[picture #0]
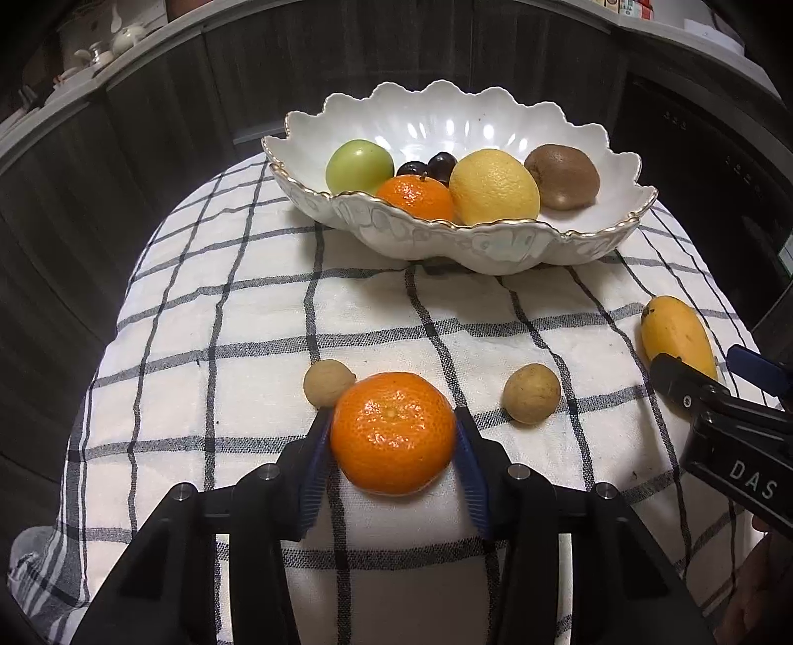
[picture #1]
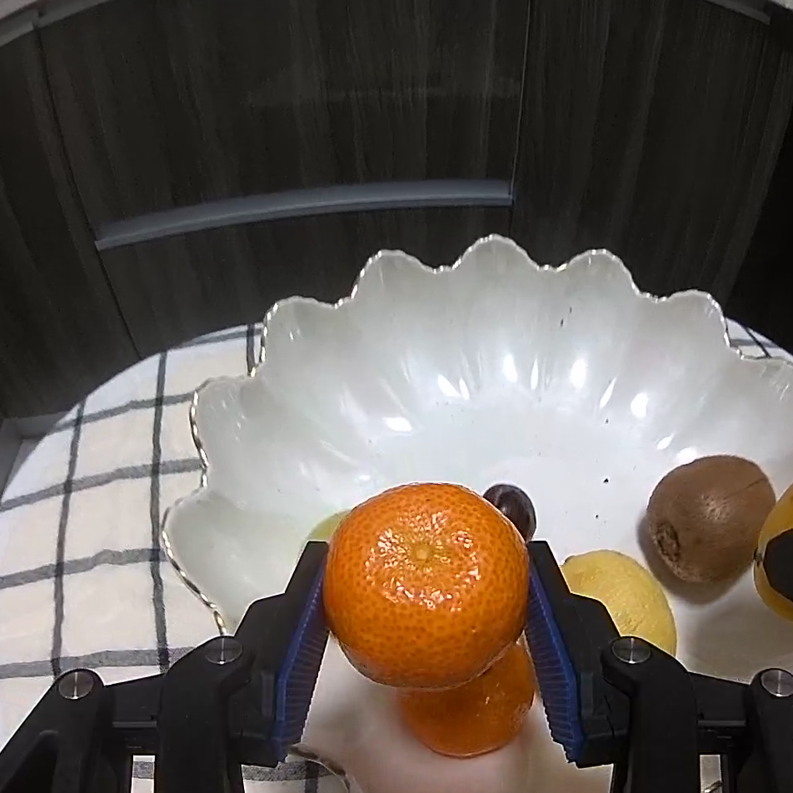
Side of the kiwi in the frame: right.
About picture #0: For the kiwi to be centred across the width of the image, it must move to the left.
